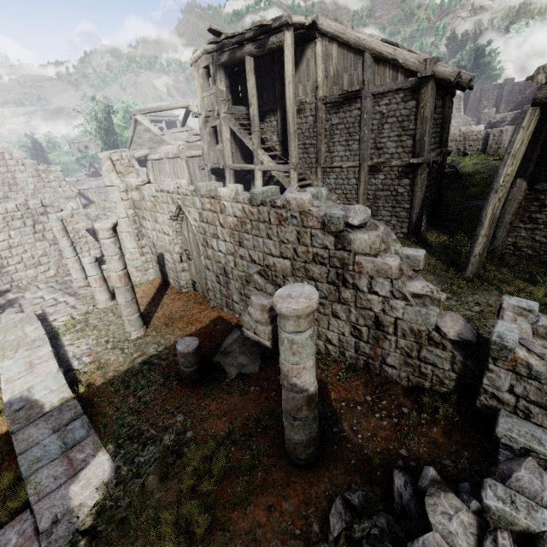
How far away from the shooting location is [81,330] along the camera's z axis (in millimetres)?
10016

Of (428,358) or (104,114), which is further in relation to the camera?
(104,114)

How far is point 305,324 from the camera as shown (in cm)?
343

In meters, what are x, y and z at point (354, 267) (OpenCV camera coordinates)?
(1.64, -0.11, 5.54)

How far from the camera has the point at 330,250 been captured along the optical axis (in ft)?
19.0

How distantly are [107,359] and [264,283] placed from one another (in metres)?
5.47

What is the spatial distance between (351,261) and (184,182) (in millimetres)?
7073

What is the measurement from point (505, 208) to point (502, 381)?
786 centimetres

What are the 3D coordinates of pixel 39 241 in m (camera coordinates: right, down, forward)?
(-12.31, -1.69, 14.41)

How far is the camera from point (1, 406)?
23.4 ft

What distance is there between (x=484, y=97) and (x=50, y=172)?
62.8 meters

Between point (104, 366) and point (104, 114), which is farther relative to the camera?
point (104, 114)

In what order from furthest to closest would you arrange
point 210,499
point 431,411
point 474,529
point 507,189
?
point 507,189 > point 431,411 > point 210,499 > point 474,529

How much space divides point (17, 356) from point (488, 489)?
11.6 meters

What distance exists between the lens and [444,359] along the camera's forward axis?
505 centimetres

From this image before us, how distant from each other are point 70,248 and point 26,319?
12.8 feet

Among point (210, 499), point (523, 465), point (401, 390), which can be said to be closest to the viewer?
point (523, 465)

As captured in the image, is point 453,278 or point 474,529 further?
point 453,278

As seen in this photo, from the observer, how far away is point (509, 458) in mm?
3650

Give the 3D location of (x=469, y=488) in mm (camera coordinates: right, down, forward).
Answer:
(2631, 2883, 3668)

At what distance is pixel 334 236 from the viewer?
560 centimetres

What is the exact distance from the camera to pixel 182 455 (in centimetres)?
531

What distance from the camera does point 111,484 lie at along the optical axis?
4992 millimetres
